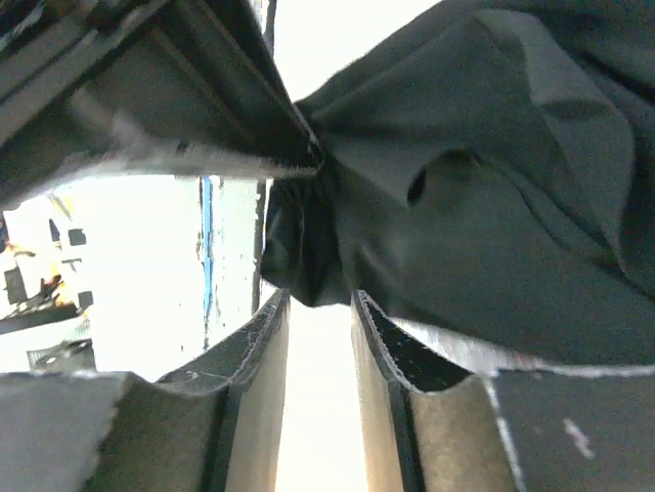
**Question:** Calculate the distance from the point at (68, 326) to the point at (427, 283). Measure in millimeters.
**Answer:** roughly 3990 mm

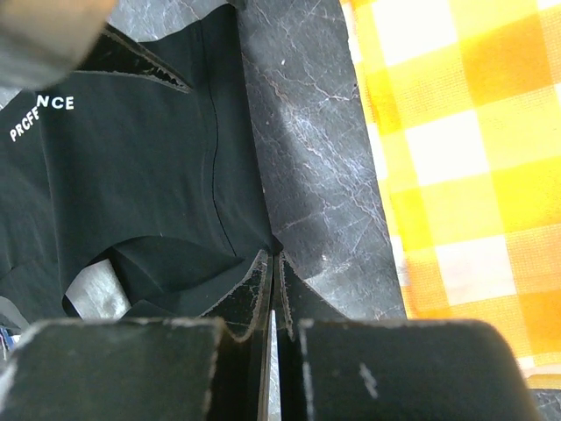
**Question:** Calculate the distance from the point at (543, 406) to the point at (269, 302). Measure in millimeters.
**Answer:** roughly 142 mm

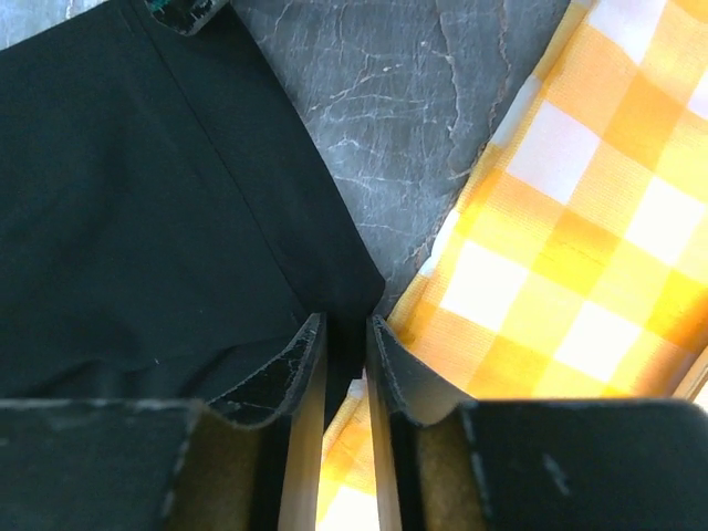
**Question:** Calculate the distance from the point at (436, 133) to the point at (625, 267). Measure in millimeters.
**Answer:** roughly 85 mm

